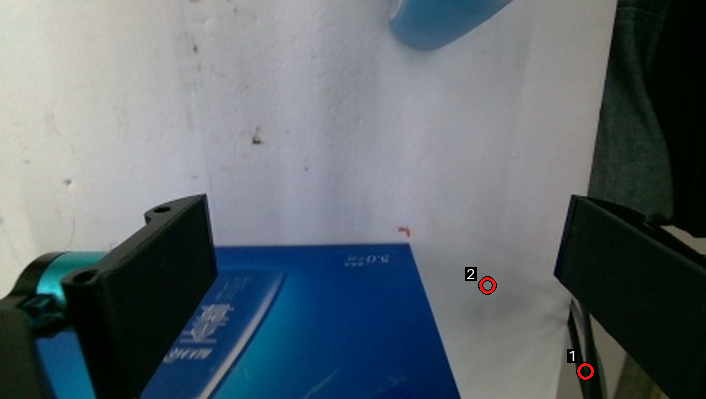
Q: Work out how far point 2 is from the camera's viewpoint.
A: Depth: 0.310 meters.
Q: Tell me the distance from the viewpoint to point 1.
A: Around 0.319 meters.
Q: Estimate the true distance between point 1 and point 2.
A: About 0.122 meters, straight-line.
